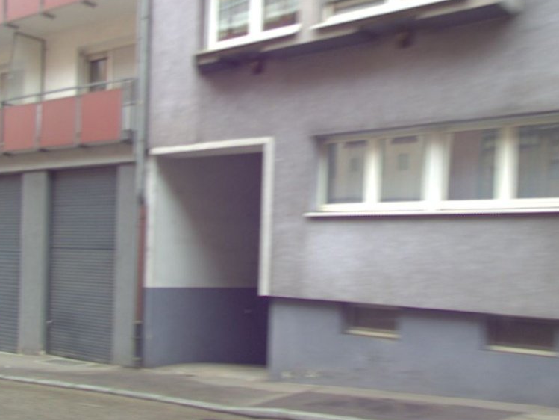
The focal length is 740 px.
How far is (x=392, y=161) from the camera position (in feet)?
36.4

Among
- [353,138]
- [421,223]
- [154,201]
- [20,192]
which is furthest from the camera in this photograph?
[20,192]

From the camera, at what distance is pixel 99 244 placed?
14.9 meters

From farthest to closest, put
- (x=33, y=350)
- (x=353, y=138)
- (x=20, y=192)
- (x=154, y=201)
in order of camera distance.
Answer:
1. (x=20, y=192)
2. (x=33, y=350)
3. (x=154, y=201)
4. (x=353, y=138)

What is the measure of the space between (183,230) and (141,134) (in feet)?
6.23

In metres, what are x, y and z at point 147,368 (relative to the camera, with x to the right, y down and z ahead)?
(-2.42, 2.82, 13.45)

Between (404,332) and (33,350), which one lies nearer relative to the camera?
(404,332)

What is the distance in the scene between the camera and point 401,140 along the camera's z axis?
11.1 m

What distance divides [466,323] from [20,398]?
6261mm

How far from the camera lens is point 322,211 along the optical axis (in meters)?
11.1

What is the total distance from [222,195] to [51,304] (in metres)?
4.30

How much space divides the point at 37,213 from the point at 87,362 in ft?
10.9

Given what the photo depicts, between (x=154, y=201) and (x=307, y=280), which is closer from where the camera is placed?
(x=307, y=280)

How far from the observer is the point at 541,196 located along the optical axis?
9.24 meters

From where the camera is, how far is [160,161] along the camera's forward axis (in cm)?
1385

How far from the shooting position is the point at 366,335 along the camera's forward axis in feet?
35.0

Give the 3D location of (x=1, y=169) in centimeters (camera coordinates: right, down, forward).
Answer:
(-618, -87, 1677)

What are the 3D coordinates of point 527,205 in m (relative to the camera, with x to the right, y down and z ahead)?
(3.11, -0.04, 9.35)

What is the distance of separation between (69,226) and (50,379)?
3.80m

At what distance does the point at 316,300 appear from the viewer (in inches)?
441

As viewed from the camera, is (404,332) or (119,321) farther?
(119,321)

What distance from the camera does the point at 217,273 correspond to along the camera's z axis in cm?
1495

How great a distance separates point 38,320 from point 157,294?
3606 millimetres
